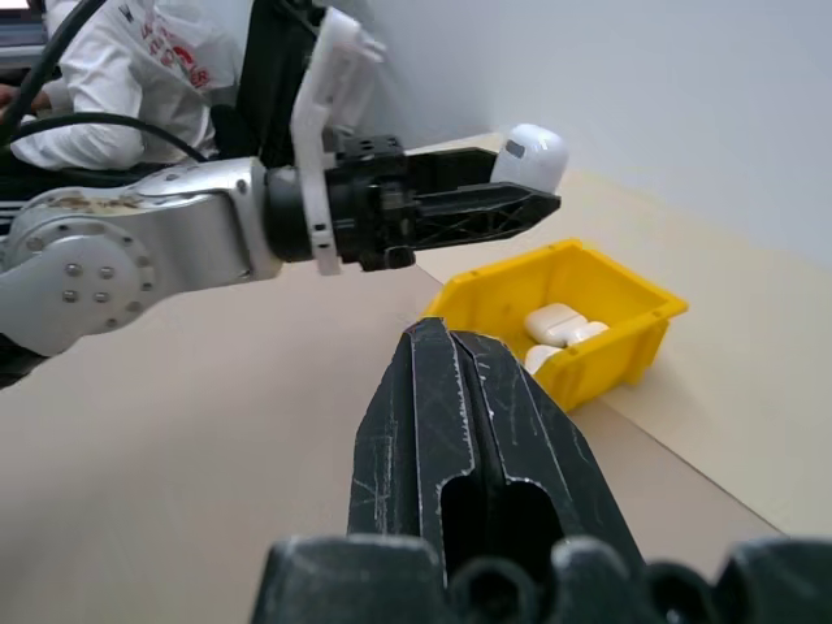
Looking at this photo, what's the depth of the white shirt?
Answer:
1039 millimetres
Tell me the width of the case in the real world.
Answer:
33 millimetres
